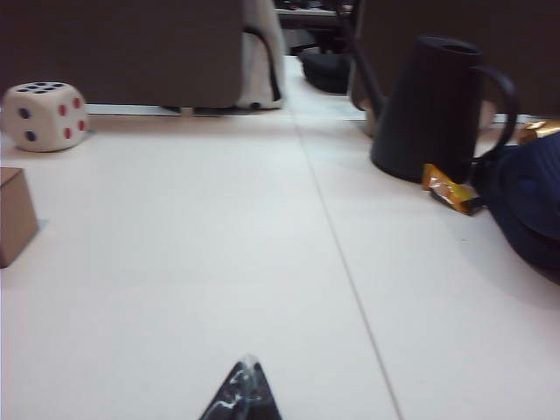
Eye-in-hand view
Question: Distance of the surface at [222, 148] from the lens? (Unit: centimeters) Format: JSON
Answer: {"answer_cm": 61.6}

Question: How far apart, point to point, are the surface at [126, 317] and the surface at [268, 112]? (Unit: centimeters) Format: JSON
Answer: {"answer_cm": 57.5}

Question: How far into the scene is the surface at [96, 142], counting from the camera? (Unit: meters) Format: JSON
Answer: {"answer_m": 0.610}

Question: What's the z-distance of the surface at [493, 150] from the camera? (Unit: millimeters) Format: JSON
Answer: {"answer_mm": 511}

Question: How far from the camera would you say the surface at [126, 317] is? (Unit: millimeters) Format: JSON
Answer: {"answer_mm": 304}

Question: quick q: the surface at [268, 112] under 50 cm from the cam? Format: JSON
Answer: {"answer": false}

